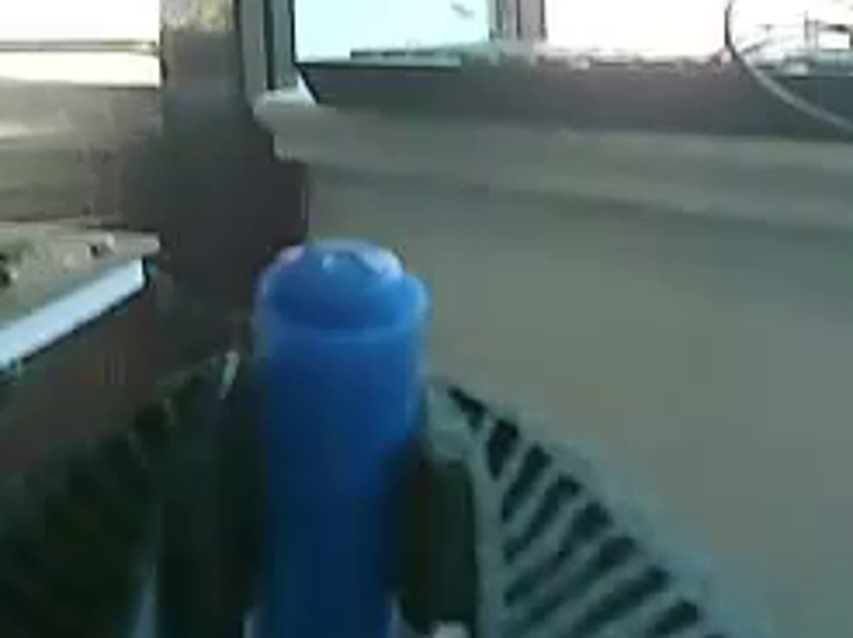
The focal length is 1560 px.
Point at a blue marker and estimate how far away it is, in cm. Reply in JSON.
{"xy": [345, 306], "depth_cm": 11.9}
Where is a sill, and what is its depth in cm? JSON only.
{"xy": [781, 185], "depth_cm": 51.0}
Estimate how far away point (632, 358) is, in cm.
61.7
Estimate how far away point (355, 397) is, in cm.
12.0
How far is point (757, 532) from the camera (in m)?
0.580
